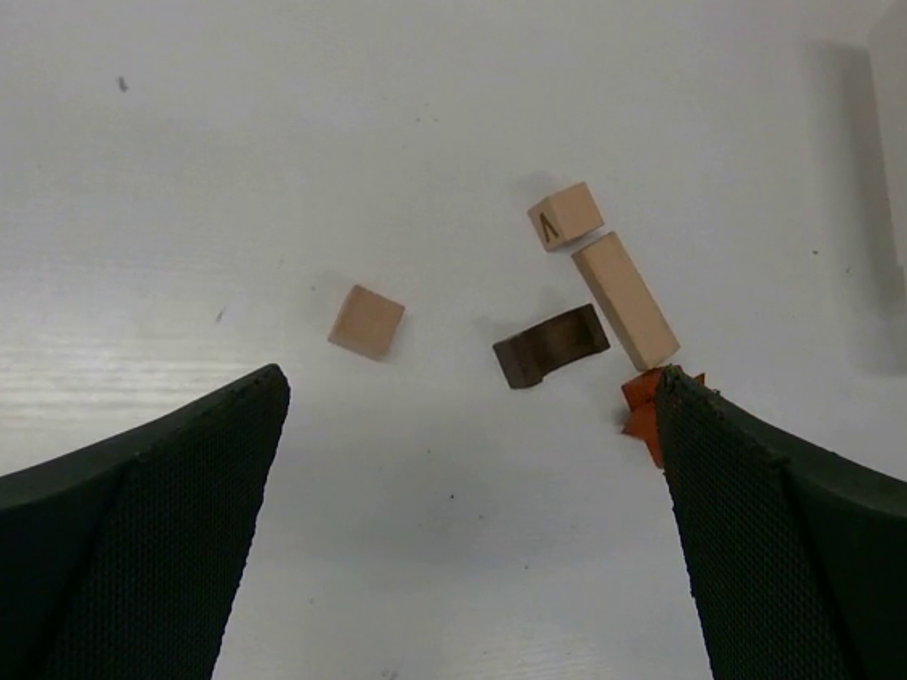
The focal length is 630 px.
Two claims: the tan cube located at (369, 319) is to the left of the block located at (565, 217), or the tan cube located at (369, 319) is to the right of the block located at (565, 217), from the camera's view. Which direction appears in the true claim: right or left?
left
If someone wants to set a spoon beside the tan cube located at (369, 319) on the side opposite the gripper, which side, right or left, in the camera's view should they use?
left
